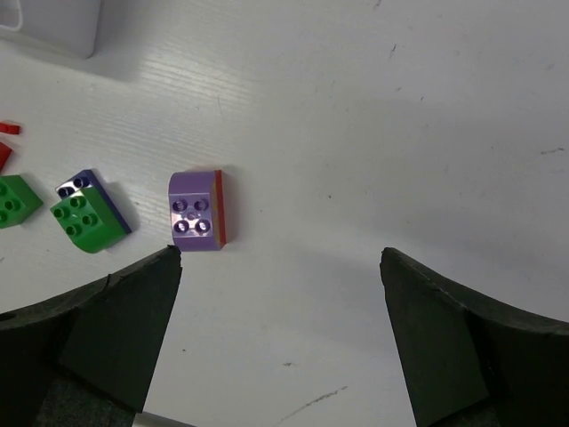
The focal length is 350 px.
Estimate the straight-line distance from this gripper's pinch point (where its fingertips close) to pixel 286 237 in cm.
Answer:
14.7

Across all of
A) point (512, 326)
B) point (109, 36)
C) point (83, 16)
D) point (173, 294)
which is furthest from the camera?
point (109, 36)

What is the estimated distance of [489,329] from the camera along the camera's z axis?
6.7 cm

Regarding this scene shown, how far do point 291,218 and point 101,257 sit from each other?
0.560 ft

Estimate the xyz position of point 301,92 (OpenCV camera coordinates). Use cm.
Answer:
(0.8, -9.4, 27.6)

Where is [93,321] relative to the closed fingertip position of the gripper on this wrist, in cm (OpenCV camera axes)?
(-4.4, 0.9, -6.3)

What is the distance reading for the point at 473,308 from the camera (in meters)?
0.082

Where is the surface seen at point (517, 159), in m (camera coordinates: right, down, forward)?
(0.182, -0.042, 0.279)

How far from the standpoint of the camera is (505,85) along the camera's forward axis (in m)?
0.270

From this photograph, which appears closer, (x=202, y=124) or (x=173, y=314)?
(x=202, y=124)

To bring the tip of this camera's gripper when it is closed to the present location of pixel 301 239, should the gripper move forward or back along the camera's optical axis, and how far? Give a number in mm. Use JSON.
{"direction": "forward", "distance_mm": 147}

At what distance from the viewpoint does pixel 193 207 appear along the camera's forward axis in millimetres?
253

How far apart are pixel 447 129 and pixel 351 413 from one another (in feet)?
0.872

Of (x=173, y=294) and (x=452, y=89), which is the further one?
(x=452, y=89)

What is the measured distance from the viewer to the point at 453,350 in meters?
0.082

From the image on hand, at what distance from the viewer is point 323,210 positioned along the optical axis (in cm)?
29.1

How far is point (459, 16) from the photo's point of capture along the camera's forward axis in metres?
0.263

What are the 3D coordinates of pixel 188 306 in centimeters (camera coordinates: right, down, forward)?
(-9.2, 8.4, 31.0)

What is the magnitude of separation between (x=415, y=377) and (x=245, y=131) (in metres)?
0.224

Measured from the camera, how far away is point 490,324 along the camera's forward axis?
70 mm

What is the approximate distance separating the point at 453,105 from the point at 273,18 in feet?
0.513

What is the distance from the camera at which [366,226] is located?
0.959 ft

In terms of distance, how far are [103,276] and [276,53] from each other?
24.1 centimetres

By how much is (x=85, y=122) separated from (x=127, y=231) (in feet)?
0.316

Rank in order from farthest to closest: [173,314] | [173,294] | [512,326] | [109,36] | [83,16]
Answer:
[173,314] → [109,36] → [83,16] → [173,294] → [512,326]

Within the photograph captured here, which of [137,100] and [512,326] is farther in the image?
[137,100]

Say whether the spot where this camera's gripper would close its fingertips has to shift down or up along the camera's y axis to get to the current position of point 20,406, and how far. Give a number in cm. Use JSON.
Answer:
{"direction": "down", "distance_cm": 1.9}
